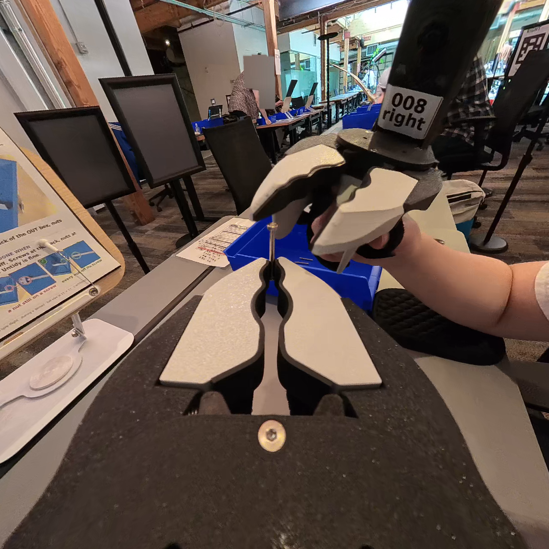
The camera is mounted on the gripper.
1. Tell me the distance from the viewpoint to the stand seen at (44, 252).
Looks like 321 mm.
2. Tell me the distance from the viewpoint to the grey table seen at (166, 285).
Looks like 581 mm.
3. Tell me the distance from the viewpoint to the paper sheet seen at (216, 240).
Looks like 738 mm.
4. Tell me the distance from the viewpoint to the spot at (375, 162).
Looks like 161 mm.
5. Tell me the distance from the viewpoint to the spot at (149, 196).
Looks like 3980 mm.
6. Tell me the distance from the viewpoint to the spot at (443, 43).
Looks like 132 mm.
